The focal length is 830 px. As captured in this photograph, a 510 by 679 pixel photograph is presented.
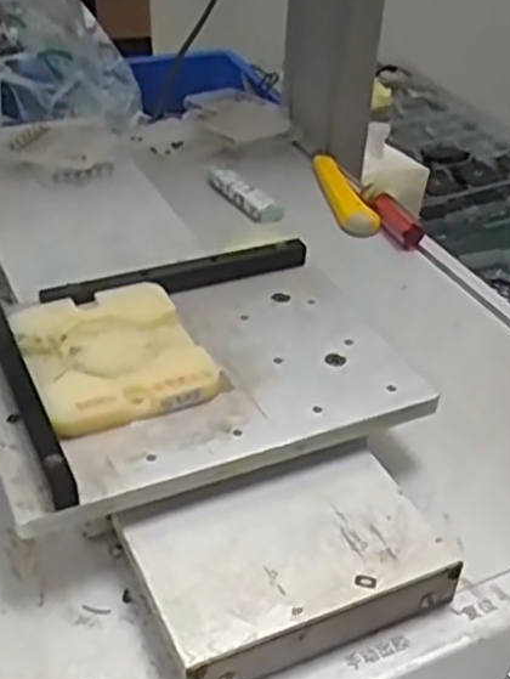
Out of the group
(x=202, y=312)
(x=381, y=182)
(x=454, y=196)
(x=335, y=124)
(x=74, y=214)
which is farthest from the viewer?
(x=454, y=196)

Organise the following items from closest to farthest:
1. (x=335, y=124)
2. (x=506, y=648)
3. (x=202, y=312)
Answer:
(x=506, y=648) → (x=202, y=312) → (x=335, y=124)

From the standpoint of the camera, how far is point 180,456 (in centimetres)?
34.5

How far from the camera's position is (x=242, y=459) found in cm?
34.6

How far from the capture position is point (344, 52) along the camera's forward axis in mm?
642

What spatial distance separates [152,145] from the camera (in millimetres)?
699

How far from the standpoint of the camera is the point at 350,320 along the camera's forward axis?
43.8 centimetres

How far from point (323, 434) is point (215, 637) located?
0.101 metres

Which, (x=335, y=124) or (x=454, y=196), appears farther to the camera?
(x=454, y=196)

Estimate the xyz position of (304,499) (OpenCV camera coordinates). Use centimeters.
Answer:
(2.1, 6.9, 35.3)

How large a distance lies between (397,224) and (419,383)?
0.689 feet

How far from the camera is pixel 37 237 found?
20.80 inches

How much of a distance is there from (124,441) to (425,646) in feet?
0.488

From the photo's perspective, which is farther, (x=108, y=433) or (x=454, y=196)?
(x=454, y=196)

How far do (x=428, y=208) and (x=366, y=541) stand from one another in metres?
0.596

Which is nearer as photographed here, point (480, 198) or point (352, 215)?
point (352, 215)

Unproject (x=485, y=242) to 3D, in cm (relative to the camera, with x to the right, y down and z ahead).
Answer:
(24.7, -10.4, 89.8)

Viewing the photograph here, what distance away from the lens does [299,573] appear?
0.318m

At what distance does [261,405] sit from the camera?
37.4cm

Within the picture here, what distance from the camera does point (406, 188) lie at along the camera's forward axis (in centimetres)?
79.0

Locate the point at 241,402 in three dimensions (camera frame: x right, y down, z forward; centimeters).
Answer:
(-0.6, 2.9, 37.3)

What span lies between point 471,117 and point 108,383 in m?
0.873

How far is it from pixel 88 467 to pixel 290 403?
96 mm
